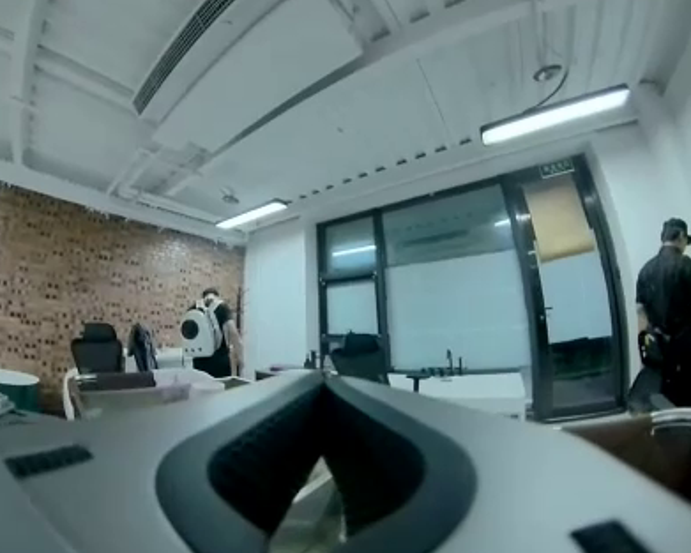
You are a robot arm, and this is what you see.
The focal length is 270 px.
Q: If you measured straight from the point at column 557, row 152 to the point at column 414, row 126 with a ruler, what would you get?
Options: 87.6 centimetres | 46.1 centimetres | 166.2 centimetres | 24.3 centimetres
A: 166.2 centimetres
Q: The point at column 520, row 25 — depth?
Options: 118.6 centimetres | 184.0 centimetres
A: 118.6 centimetres
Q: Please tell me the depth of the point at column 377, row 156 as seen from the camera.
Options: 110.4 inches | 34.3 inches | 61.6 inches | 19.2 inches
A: 110.4 inches
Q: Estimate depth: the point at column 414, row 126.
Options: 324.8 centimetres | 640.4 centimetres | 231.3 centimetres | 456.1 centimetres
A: 231.3 centimetres
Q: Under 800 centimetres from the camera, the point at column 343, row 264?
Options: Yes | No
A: Yes
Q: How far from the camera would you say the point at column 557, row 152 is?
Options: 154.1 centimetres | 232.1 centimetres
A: 232.1 centimetres
